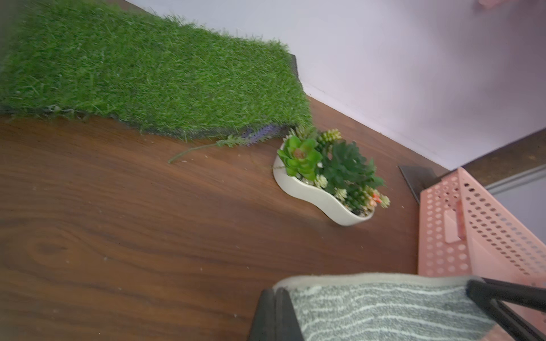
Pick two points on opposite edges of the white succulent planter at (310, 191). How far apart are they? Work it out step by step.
Real size ≈ 14.2 cm
Endpoints: (273, 170), (363, 221)
Size in the image = sqrt((363 - 273)^2 + (221 - 170)^2) = 103 px
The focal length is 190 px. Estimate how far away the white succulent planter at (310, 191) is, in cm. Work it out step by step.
Depth = focal length * real size / size in the image = 190 * 14.2 / 103 = 26.2 cm
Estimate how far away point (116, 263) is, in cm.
17.6
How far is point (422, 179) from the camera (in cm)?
43.9
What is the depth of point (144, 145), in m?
0.239
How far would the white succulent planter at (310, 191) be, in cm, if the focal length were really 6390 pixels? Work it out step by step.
Depth = focal length * real size / size in the image = 6390 * 14.2 / 103 = 881.0 cm
